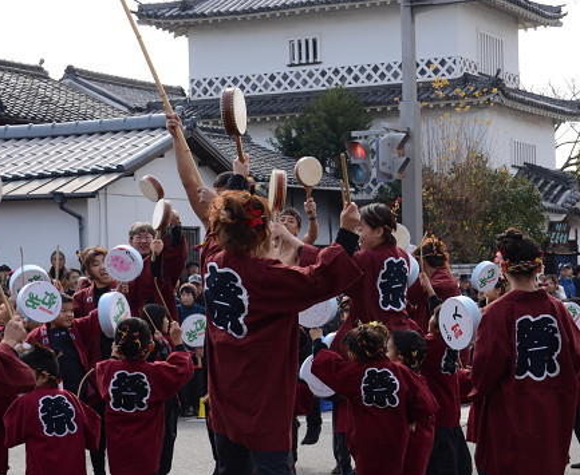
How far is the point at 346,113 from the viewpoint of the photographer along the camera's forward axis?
29018 mm

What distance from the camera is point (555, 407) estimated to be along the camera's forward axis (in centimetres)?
585

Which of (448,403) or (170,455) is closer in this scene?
(448,403)

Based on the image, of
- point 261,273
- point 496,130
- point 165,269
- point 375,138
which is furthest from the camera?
point 496,130

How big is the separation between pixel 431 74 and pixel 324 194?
656 cm

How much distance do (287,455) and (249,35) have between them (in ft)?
99.4

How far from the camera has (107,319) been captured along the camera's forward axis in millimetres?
7127

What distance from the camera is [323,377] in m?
6.57

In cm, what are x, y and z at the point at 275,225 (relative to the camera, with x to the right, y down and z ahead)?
(-7, -6, 571)

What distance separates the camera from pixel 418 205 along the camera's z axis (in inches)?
565

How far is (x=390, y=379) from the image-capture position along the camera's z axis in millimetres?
6499

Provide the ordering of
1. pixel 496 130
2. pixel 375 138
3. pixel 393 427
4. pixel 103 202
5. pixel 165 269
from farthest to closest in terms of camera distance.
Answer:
pixel 496 130 > pixel 103 202 > pixel 375 138 > pixel 165 269 > pixel 393 427

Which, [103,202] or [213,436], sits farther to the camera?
[103,202]

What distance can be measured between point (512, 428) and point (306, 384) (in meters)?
1.84

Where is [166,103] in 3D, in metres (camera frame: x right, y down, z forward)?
(-0.70, -0.76, 6.68)

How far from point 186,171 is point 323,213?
71.4 ft

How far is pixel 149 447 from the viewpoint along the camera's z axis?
6346 mm

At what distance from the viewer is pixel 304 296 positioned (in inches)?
203

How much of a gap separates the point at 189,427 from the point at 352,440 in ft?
21.9

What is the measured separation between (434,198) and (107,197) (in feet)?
24.6

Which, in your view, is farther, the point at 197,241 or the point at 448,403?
the point at 197,241

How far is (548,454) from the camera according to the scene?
19.0 ft

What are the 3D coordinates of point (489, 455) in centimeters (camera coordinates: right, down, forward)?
(103, 112, 596)
